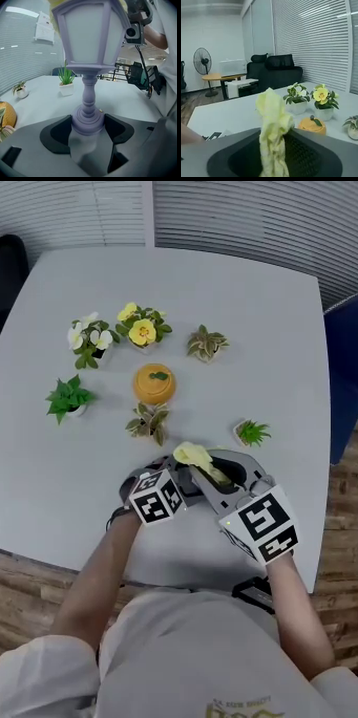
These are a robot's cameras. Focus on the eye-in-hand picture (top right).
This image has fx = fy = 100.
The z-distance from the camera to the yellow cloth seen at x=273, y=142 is 0.3 ft.
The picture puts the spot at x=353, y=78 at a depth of 1.9 ft.
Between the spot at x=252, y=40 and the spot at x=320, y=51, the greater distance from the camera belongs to the spot at x=252, y=40.
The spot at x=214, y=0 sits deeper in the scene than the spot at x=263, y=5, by 2.4 ft.
